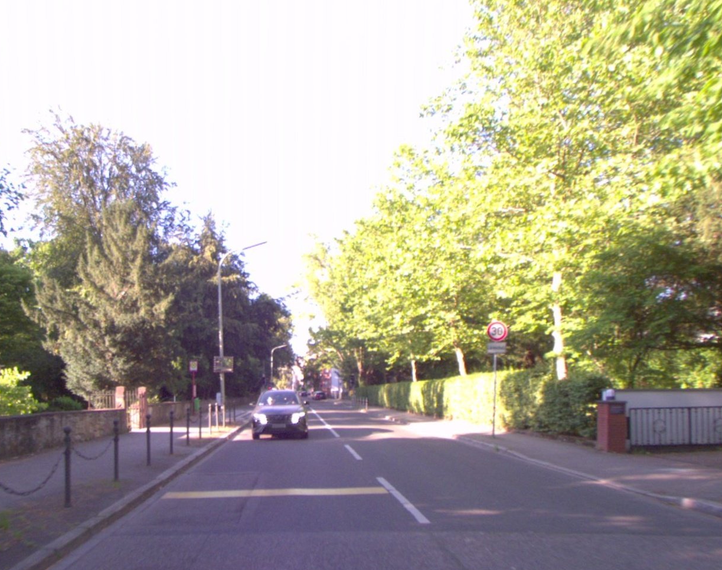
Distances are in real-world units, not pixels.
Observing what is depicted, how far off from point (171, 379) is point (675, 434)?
82.7 ft

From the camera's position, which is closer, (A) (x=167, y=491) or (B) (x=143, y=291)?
(A) (x=167, y=491)

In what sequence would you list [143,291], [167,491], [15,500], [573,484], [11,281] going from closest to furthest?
[15,500]
[167,491]
[573,484]
[143,291]
[11,281]

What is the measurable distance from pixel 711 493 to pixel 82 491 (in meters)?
9.76

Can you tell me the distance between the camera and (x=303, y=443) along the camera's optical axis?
15652 millimetres

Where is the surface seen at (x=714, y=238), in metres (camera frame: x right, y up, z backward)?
(8.21, 0.87, -15.17)

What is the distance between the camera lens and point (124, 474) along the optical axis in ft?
30.2

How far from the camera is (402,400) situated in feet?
116

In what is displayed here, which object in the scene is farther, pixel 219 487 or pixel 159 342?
pixel 159 342

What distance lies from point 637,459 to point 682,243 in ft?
19.1

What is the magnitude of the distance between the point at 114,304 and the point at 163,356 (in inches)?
169

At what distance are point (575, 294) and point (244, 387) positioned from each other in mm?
52890

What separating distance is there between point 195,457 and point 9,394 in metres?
6.46

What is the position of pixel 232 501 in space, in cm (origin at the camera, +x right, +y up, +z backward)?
(-199, -328, -758)

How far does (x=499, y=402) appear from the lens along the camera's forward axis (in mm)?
19274

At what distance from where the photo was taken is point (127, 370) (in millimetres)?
20341

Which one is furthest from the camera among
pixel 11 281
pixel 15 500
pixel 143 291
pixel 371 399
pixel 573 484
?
pixel 371 399

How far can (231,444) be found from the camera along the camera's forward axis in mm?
16125

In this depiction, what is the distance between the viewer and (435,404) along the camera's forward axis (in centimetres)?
2768

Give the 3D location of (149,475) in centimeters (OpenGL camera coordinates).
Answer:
(-409, -358, -931)

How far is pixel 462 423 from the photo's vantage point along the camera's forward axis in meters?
22.2

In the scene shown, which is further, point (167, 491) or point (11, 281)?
point (11, 281)

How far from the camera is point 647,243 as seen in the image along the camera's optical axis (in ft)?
46.3
